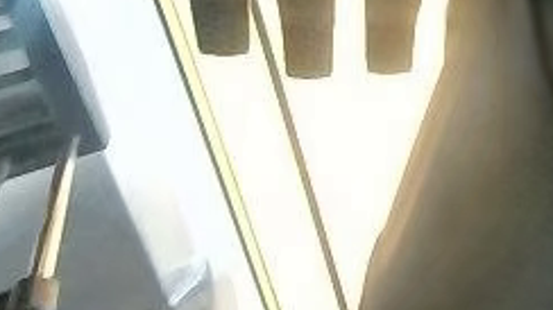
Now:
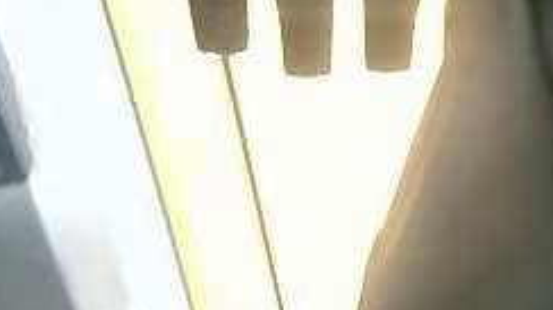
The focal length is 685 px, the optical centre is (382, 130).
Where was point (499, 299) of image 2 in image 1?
on the gripper
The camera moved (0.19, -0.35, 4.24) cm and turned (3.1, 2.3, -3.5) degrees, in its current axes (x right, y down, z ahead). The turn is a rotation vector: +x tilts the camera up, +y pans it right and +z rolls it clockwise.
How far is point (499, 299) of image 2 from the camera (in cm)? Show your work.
In image 1: it moves with the camera, so can't triangulate
Depth: about 6.6 cm
